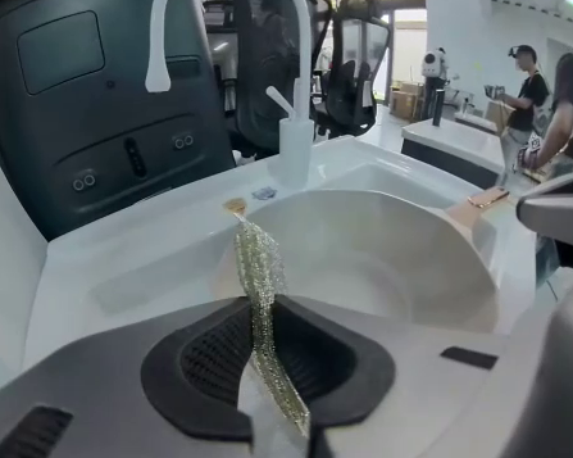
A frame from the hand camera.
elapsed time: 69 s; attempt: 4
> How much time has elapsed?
69 s
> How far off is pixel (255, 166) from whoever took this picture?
Around 35.1 centimeters.
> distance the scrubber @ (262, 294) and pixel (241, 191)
Around 24.7 centimeters.
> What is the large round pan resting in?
A white sink
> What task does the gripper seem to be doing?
It seems to be holding a scrubber to clean a pan in a sink.
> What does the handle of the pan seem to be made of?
Wood, or something that looks like it
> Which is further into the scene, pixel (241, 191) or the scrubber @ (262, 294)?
Pixel (241, 191).
